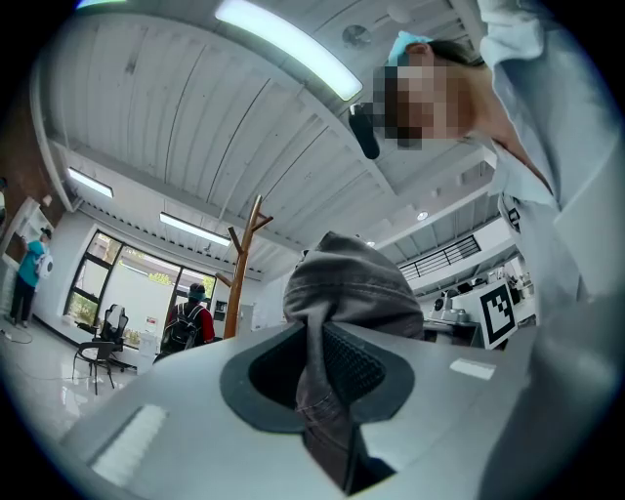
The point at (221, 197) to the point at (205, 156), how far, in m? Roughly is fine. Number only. 0.7
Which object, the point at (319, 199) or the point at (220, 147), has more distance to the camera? point at (319, 199)
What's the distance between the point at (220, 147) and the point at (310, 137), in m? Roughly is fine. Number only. 1.0
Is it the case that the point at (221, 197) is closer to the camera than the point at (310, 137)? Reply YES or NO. NO
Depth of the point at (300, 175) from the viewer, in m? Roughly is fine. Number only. 1.8
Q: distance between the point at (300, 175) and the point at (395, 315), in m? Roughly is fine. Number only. 2.0
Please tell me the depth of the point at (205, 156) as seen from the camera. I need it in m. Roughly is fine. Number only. 1.4
